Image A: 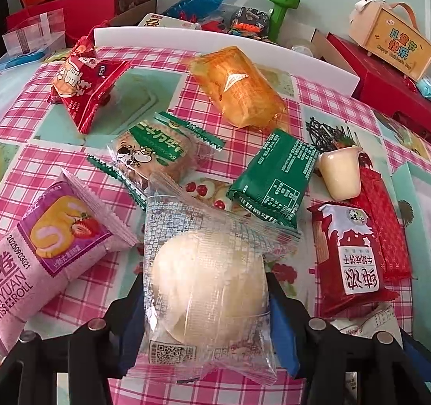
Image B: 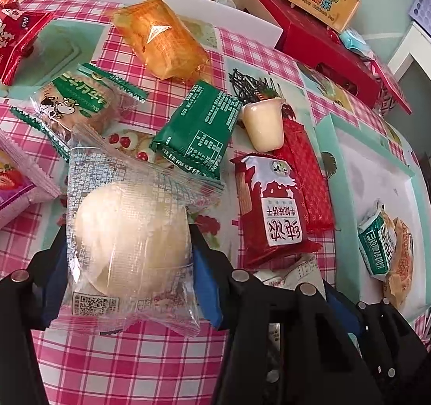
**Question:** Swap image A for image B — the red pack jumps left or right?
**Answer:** left

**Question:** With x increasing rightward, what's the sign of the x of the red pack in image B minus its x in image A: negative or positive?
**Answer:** negative

